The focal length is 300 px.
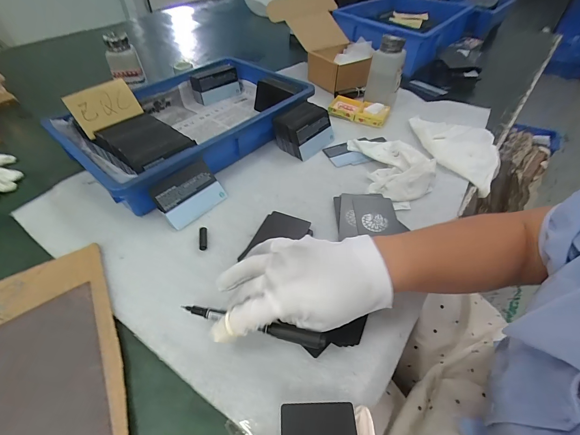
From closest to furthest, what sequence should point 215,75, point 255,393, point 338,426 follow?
point 338,426 → point 255,393 → point 215,75

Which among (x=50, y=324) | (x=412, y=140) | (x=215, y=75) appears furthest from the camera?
(x=215, y=75)

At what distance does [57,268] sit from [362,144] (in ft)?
1.497

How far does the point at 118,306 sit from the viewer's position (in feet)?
1.023

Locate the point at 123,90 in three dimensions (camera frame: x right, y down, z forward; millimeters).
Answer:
(-253, -193, 456)

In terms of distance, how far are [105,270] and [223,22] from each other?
38.25 inches

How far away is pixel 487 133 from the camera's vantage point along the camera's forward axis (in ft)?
1.819

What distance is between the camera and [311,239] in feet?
0.907

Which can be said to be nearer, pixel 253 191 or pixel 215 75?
pixel 253 191

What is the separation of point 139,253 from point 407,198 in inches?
14.09

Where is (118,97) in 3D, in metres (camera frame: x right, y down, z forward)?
(-0.260, -0.181, 0.455)

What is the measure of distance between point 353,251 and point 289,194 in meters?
0.191

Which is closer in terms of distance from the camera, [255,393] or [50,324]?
[255,393]

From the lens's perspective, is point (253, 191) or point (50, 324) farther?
point (253, 191)

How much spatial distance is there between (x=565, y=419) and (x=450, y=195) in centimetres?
30.5

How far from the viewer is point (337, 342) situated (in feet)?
0.918

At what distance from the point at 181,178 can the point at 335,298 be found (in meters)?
0.263

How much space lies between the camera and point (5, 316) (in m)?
0.302

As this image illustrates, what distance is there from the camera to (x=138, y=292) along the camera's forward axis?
12.70 inches

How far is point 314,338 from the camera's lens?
0.245 meters

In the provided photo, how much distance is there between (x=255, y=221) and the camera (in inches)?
15.40

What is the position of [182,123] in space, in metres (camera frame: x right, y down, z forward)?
(-0.197, -0.173, 0.553)

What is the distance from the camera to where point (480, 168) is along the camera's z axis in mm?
474
